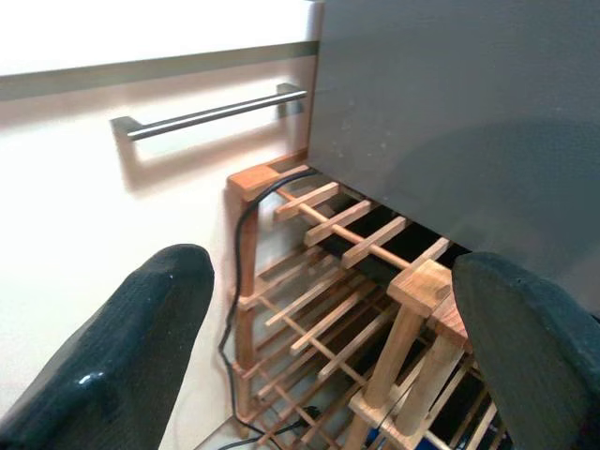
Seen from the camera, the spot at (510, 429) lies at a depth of 3.0 inches.
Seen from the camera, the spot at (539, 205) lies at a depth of 10.9 inches.
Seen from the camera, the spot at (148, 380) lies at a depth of 2.6 inches.
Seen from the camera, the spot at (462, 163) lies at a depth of 12.0 inches.
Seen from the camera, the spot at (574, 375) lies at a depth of 2.3 inches.
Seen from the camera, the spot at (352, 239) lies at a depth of 13.7 inches.
